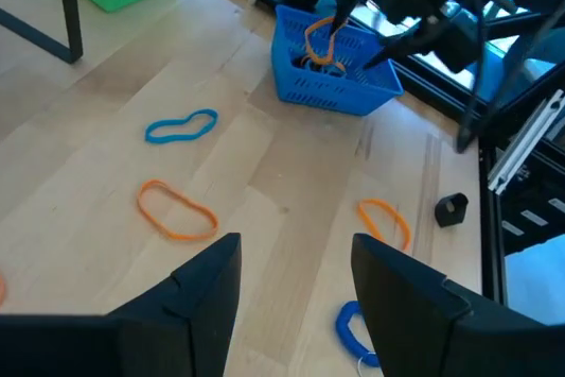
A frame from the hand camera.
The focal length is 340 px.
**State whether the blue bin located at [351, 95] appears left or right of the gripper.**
right

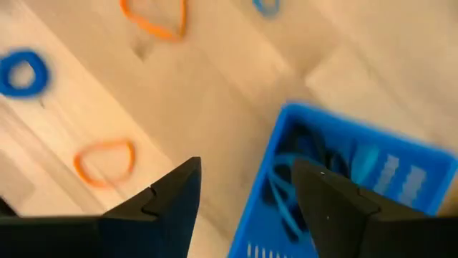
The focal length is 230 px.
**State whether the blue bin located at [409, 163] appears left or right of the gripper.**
right

